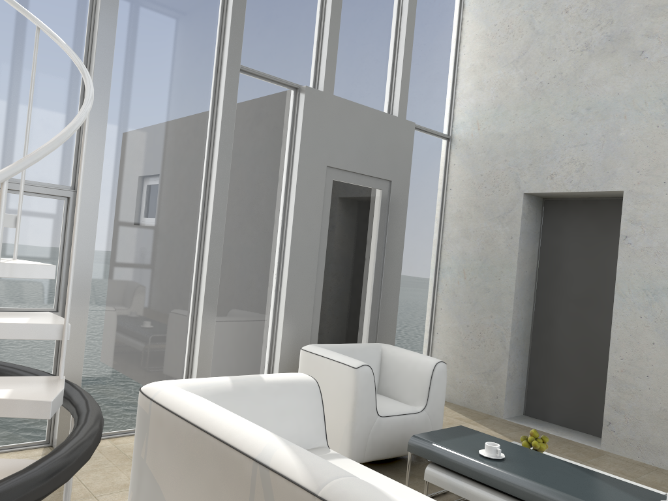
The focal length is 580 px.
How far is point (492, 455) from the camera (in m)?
3.007
